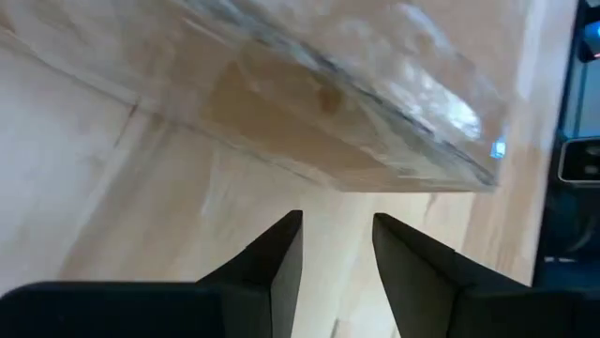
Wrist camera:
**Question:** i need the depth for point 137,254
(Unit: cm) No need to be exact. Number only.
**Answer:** 13

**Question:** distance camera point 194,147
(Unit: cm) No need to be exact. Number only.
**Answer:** 14

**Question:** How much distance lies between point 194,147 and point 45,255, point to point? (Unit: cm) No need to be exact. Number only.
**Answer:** 7

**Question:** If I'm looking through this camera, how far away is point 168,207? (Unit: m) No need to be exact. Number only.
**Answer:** 0.13

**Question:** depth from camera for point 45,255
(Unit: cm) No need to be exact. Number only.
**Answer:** 11

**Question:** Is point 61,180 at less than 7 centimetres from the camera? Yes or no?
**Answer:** No.

